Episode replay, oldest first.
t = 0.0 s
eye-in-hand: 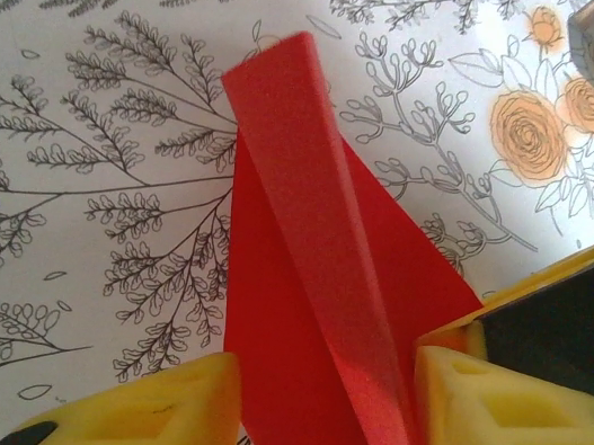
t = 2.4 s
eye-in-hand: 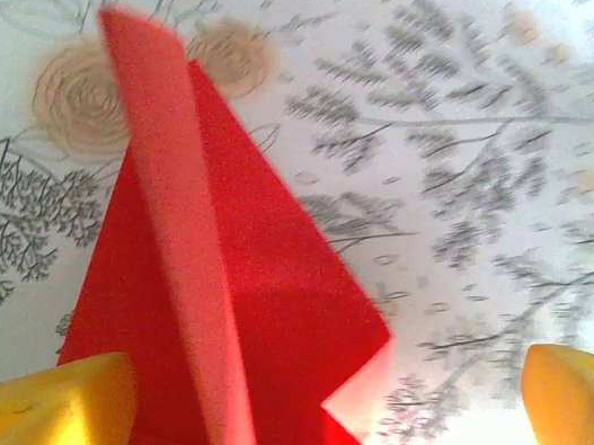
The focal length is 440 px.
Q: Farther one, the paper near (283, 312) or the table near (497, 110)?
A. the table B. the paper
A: A. the table
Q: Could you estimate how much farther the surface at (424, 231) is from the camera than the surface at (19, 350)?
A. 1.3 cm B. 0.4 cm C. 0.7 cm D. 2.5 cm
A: D. 2.5 cm
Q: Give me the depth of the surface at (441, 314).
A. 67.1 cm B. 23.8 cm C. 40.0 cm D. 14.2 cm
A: D. 14.2 cm
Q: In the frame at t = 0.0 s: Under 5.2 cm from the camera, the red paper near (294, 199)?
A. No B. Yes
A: A. No
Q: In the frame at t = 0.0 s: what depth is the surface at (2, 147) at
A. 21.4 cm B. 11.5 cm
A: B. 11.5 cm
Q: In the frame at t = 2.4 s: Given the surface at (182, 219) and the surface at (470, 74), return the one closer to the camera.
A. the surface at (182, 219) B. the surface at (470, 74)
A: A. the surface at (182, 219)
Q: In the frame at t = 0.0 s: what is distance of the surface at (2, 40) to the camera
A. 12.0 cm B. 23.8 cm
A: A. 12.0 cm
